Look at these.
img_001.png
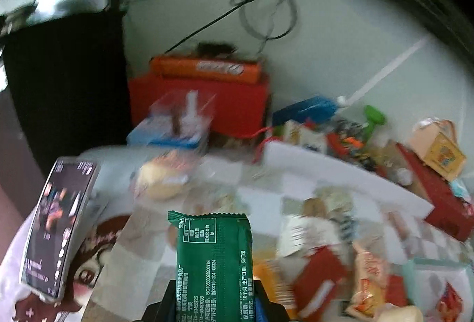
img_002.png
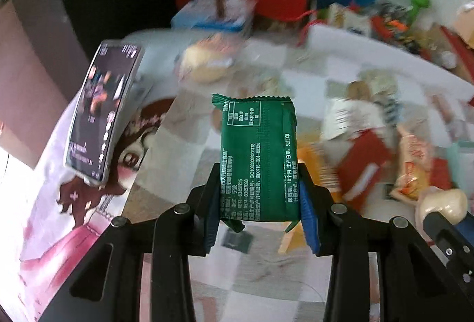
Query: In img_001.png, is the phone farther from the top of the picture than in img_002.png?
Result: yes
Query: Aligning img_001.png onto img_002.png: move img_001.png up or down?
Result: up
